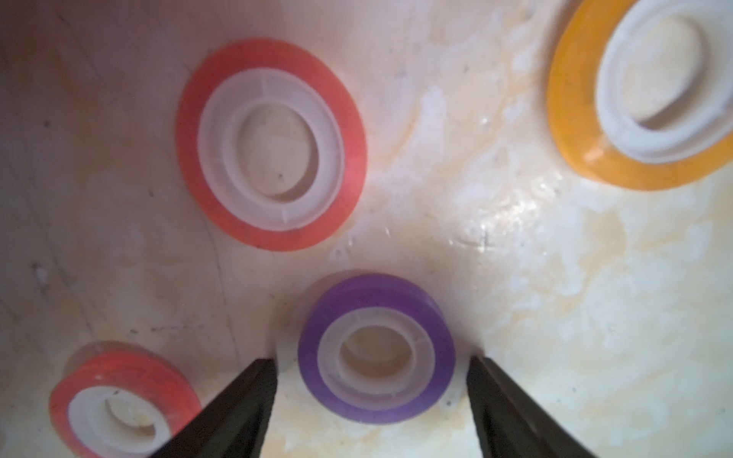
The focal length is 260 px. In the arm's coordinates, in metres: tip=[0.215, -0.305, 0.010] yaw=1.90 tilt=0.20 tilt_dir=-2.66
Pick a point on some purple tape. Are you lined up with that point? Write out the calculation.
Purple tape: at (375, 290)
Going straight down, the gripper lands at: (369, 367)
Gap right in the picture ≈ 0.002 m
Gap up in the picture ≈ 0.033 m
Picture right, in the arm's axes = (cos(yaw), sin(yaw)) = (cos(1.90), sin(1.90)) = (-0.323, 0.946)
Picture up, in the arm's axes = (-sin(yaw), cos(yaw)) = (-0.946, -0.323)
Move = gap right · picture right + gap up · picture up = 0.002 · (-0.323, 0.946) + 0.033 · (-0.946, -0.323) = (-0.032, -0.009) m
Target = tip + move = (0.215, -0.305) + (-0.032, -0.009) = (0.183, -0.314) m
Distance to move = √((-0.032)² + (-0.009)²) = 0.033 m
Lined up (within 0.02 m)? 0.033 ≥ 0.02, so no
